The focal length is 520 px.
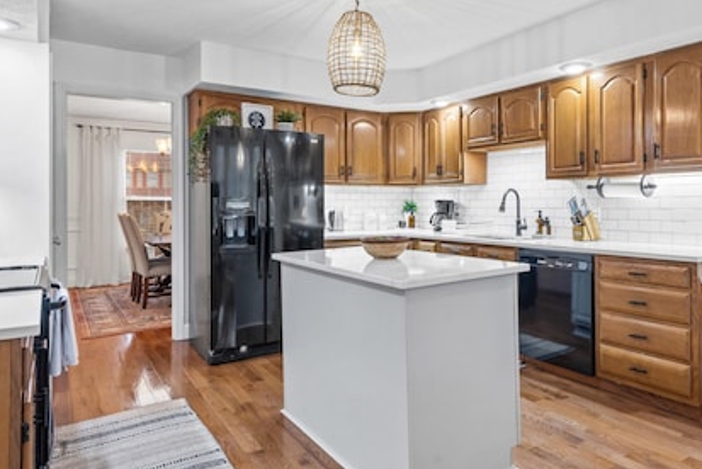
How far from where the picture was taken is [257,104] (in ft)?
15.4

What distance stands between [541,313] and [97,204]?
6.60 m

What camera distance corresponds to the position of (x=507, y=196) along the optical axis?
187 inches

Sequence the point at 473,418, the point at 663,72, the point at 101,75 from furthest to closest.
the point at 101,75, the point at 663,72, the point at 473,418

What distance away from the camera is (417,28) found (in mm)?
3808

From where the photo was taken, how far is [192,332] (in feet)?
15.6

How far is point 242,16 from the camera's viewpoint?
12.1ft

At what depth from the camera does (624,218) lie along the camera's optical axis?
12.2 feet

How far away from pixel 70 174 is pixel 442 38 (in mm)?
5992

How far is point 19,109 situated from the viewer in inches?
135

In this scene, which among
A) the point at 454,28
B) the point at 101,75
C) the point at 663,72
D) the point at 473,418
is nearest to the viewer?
the point at 473,418

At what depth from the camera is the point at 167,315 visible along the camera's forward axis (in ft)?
19.5

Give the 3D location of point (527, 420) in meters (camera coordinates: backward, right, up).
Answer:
(-2.89, 1.00, -1.04)

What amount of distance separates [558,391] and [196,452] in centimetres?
219

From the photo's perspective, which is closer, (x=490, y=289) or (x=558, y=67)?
(x=490, y=289)

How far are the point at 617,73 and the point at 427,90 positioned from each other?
1.91 meters

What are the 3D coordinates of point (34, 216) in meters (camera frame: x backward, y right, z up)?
(-3.47, -1.96, 0.12)

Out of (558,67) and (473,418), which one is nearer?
(473,418)

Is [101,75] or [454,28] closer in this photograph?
[454,28]

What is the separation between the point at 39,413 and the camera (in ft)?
6.82

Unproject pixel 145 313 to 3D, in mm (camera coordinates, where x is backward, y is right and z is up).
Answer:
(-6003, -2217, -850)

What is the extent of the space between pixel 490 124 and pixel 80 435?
367cm

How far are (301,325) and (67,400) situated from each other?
1.71m
